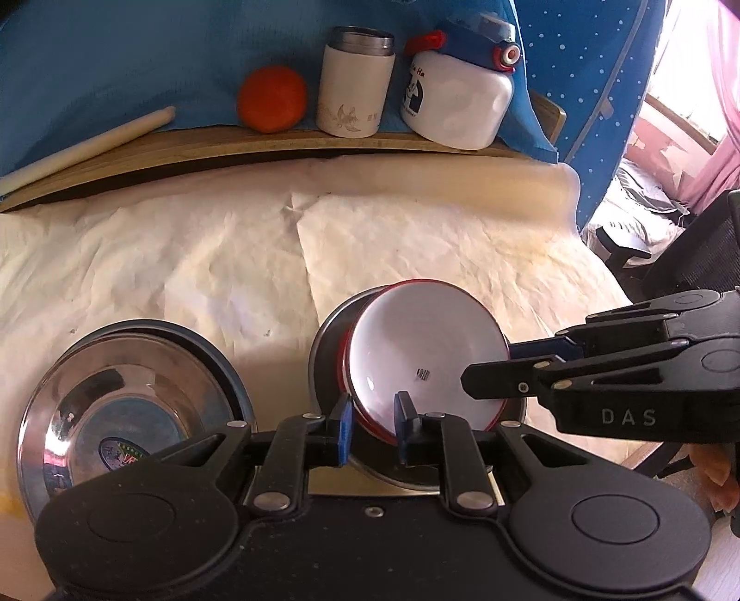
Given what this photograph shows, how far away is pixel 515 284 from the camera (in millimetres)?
312

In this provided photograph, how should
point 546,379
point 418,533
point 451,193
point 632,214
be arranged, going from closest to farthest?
point 418,533, point 546,379, point 451,193, point 632,214

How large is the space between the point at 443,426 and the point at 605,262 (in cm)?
80.3

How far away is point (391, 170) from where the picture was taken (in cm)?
36.3

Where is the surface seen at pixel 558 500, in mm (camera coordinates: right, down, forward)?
(36, 35, 53)

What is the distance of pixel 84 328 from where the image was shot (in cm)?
20.4

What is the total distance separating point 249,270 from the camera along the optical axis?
26.9 cm

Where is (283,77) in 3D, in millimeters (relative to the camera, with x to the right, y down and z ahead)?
(-83, -223, 256)

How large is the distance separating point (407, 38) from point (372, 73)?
0.276 ft

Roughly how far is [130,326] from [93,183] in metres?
0.230

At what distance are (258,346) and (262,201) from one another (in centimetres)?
17.1

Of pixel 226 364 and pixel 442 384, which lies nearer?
pixel 442 384

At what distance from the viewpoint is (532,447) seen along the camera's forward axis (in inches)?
3.31

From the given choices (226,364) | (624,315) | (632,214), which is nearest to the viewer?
(624,315)

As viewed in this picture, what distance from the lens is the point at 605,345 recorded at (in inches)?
6.03

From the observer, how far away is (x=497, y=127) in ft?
1.042

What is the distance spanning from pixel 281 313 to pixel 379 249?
11.0 centimetres

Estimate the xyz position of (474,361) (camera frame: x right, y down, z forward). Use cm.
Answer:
(5.3, 2.3, 17.7)

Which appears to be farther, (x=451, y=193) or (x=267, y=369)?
(x=451, y=193)

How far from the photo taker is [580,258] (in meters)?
0.366

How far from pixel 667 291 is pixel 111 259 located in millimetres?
1163

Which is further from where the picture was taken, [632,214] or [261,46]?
[632,214]

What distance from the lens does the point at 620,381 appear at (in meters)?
0.096
